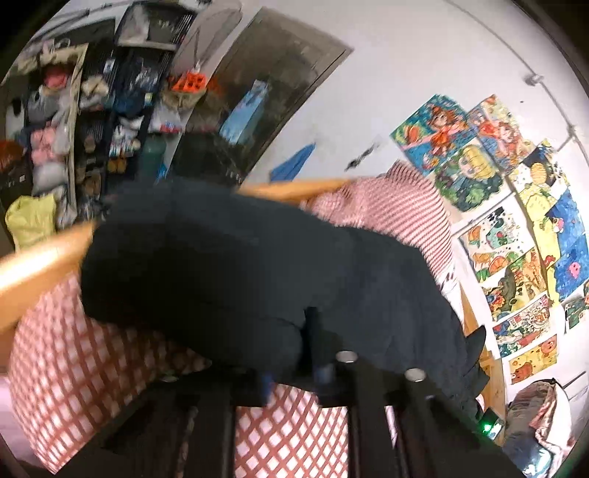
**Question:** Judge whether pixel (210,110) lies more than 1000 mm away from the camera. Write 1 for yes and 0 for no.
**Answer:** 1

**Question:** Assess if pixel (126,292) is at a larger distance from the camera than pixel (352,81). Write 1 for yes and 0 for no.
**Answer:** 0

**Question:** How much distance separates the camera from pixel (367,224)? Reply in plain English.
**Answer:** The depth of pixel (367,224) is 290 mm.

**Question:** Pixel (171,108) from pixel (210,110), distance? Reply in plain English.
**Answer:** The estimated distance from pixel (210,110) to pixel (171,108) is 309 mm.

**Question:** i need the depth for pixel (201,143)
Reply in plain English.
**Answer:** Measured from the camera, pixel (201,143) is 1511 mm away.

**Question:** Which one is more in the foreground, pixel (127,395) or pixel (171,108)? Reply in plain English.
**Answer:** Looking at pixel (127,395) and pixel (171,108), what sits nearer the lens is pixel (127,395).

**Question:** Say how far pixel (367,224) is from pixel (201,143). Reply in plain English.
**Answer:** Measured in 3D, the distance from pixel (367,224) to pixel (201,143) is 1671 mm.

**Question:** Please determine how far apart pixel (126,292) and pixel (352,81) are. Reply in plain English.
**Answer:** A string stretched from pixel (126,292) to pixel (352,81) would measure 1187 mm.

